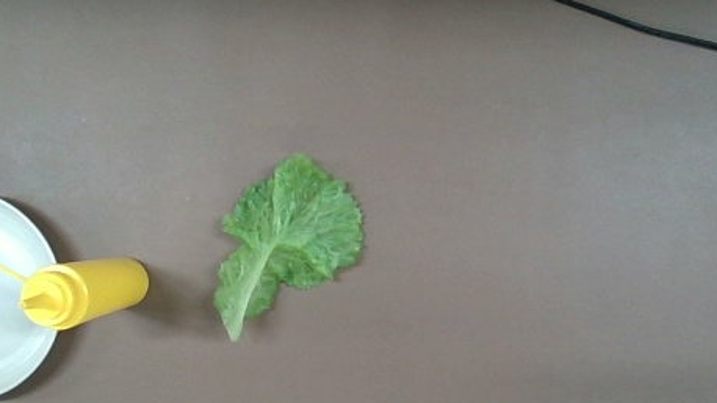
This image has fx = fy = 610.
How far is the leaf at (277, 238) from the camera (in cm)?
56.2
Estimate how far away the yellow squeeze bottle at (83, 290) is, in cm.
46.5
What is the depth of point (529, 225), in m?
0.557
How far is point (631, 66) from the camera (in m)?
0.547
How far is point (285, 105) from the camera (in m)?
0.562
